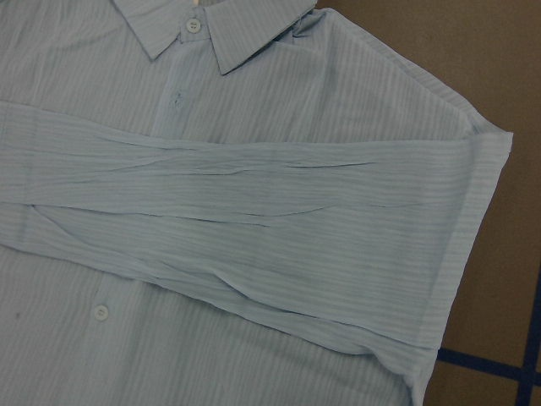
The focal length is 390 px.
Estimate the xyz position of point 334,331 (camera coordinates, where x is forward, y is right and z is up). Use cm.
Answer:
(29.8, 4.8, -9.8)

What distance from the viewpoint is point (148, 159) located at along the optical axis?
0.333 metres

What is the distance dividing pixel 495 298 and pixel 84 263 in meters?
0.328

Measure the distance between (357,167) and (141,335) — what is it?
220 mm

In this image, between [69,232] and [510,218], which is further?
[69,232]

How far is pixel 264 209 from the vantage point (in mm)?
320

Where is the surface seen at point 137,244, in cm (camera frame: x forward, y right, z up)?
(32.4, -11.1, -3.6)

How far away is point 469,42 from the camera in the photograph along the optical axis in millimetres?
326

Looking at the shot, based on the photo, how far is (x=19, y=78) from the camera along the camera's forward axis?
35.4cm

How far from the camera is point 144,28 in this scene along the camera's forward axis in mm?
349

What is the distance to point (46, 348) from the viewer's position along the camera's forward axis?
318 millimetres

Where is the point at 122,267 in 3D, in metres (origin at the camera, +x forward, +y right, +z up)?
(0.321, -0.123, -0.054)

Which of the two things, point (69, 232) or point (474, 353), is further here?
point (69, 232)

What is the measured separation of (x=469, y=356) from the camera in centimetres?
29.4

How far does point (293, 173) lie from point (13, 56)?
0.281 m

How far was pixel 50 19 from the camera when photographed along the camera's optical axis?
14.20 inches

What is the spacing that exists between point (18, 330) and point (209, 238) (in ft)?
0.577

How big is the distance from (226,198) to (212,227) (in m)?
0.027

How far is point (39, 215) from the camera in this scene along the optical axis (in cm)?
33.4

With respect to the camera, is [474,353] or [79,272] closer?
[474,353]

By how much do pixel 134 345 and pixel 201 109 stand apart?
201 mm
